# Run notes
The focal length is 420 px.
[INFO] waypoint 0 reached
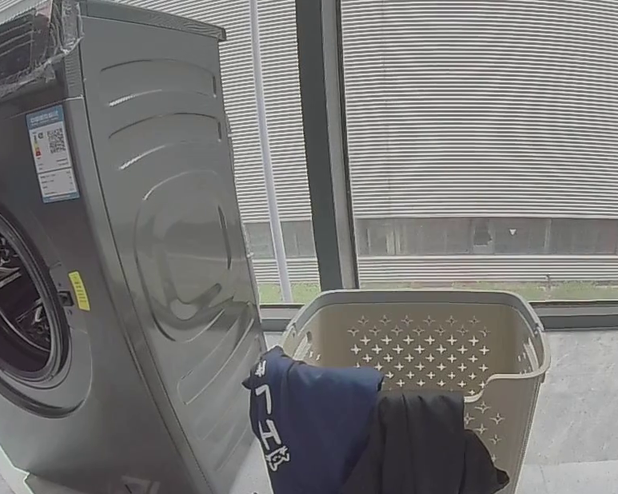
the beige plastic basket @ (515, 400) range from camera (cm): 45.2
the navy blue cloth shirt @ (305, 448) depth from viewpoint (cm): 51.1
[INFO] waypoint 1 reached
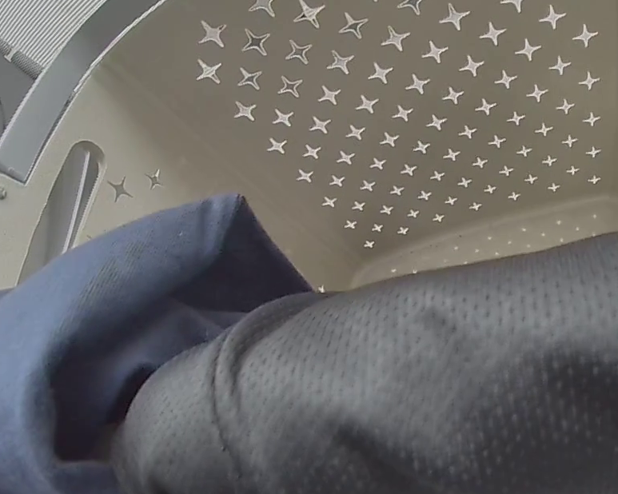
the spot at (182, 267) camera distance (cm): 11.3
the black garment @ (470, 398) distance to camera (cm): 4.7
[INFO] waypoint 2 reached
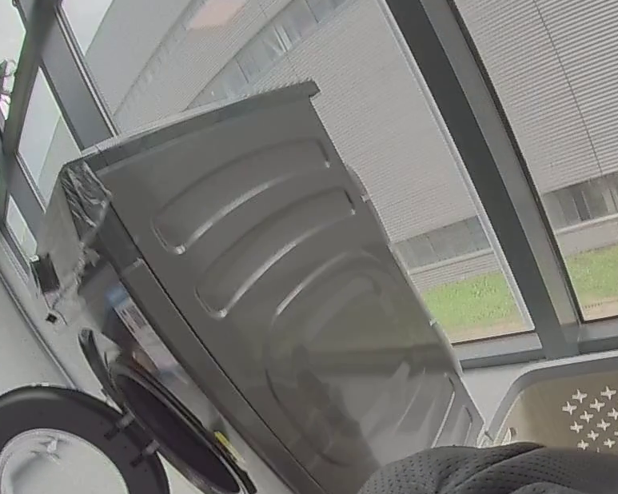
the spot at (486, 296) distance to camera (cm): 105.8
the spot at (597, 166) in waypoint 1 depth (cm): 30.9
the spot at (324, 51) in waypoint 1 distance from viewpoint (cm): 26.8
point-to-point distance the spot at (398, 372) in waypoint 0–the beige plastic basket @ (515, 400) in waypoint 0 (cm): 32.5
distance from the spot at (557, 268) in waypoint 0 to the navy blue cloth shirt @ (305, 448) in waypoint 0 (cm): 101.2
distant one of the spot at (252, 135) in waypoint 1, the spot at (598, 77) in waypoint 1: spot at (252, 135) in waypoint 1
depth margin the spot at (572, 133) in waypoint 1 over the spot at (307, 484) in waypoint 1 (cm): 23.2
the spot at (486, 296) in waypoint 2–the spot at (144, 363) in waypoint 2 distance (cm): 87.9
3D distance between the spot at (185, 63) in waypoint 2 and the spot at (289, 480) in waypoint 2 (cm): 133.7
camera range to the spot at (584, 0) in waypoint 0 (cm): 86.8
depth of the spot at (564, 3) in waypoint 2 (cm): 66.8
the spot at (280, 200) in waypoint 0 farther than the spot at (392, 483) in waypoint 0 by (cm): 78.6
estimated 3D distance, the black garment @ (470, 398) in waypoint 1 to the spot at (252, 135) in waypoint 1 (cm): 30.6
